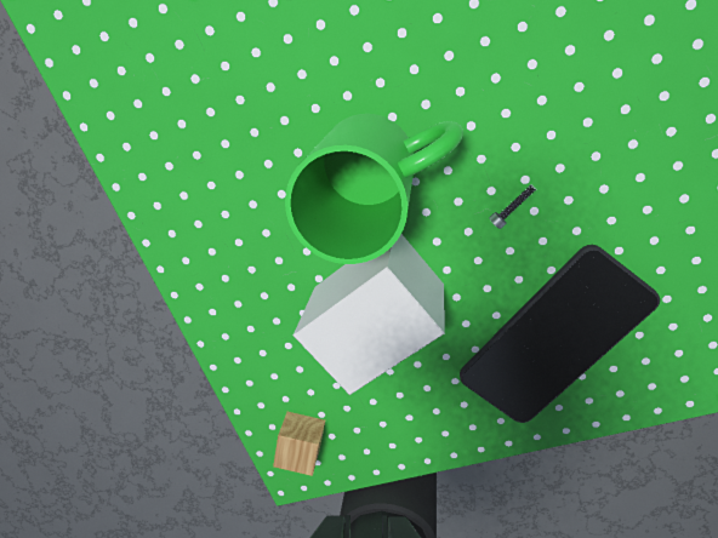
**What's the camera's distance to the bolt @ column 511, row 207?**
approx. 40.7 centimetres

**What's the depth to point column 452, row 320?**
approx. 45.4 centimetres

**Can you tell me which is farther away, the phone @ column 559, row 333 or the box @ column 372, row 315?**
the phone

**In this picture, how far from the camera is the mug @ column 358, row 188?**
approx. 41.8 centimetres

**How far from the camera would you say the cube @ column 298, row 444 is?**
approx. 47.6 centimetres

